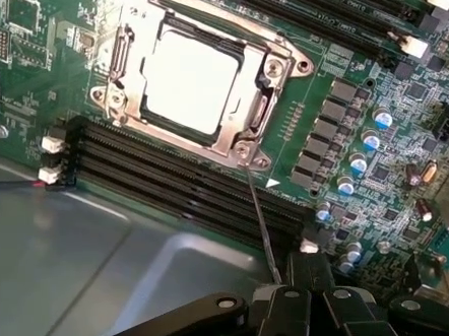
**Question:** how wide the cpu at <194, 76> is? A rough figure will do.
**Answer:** 4 cm

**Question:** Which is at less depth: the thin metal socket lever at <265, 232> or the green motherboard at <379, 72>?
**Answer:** the green motherboard

